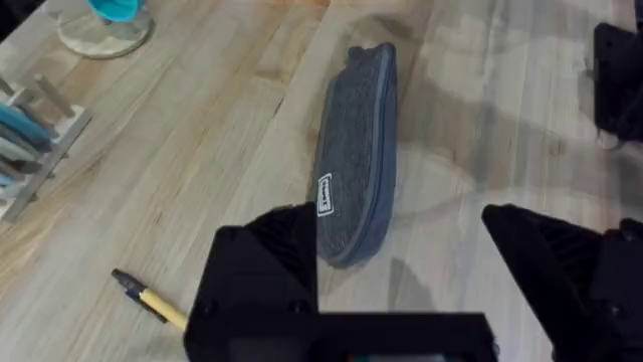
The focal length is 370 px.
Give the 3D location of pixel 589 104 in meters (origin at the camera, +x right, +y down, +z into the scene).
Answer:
(0.360, -0.107, 0.487)

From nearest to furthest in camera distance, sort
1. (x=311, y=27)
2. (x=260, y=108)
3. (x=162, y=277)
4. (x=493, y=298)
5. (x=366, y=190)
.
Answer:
1. (x=366, y=190)
2. (x=162, y=277)
3. (x=493, y=298)
4. (x=260, y=108)
5. (x=311, y=27)

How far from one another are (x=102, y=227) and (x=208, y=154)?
12.0 centimetres

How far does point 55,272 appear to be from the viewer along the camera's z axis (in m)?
0.318

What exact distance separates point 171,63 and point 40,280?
260 millimetres

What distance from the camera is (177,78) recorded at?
0.421m

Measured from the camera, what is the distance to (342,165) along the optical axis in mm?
315

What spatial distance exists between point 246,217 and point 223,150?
8.1cm

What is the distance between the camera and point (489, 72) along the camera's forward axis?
0.489 meters

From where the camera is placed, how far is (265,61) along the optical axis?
448 mm

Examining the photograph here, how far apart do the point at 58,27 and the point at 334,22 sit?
0.330m

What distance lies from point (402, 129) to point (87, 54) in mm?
368

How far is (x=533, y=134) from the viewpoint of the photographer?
17.84 inches

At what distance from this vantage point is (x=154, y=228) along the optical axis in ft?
1.131

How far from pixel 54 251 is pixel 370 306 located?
28.8 centimetres

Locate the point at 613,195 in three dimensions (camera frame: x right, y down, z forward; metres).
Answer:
(0.345, 0.013, 0.428)

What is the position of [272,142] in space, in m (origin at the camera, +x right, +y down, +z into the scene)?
(-0.050, -0.046, 0.401)

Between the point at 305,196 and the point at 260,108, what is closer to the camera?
the point at 305,196

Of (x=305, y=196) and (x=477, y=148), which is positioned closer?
(x=305, y=196)

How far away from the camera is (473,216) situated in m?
0.393

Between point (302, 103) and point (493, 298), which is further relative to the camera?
point (302, 103)

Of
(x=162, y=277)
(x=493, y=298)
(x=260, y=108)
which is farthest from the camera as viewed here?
(x=260, y=108)

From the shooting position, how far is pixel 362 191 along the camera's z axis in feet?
0.947
